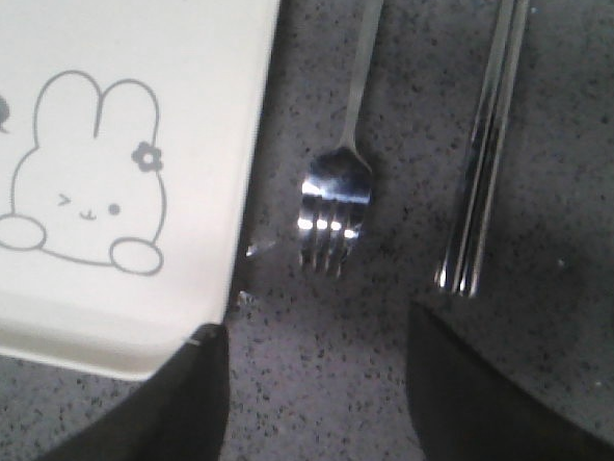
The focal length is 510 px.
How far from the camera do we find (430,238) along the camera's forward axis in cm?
19.4

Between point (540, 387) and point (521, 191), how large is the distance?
0.075 metres

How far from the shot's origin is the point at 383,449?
0.203 meters

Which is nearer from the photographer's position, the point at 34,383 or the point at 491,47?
the point at 491,47

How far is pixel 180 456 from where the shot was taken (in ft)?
0.267

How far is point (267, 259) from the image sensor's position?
19.8 cm

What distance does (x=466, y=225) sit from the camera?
0.192 metres

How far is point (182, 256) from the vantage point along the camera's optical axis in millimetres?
198

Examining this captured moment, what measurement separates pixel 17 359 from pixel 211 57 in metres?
0.141

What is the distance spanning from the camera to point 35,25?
0.631 ft

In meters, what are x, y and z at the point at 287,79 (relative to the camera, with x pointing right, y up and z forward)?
(-0.007, 0.057, 0.191)

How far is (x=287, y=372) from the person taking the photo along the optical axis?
7.95 inches

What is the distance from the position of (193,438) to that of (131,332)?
0.122 metres

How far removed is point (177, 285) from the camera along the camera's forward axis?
7.83 inches

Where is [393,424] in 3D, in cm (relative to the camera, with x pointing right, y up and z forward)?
(3.4, -7.5, 20.2)

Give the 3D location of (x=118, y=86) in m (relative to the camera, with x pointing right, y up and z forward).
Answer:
(-0.071, 0.054, 0.193)

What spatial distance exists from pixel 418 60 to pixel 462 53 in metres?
0.016

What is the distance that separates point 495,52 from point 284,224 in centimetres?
10.0

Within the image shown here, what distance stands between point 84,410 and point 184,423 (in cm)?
14.8
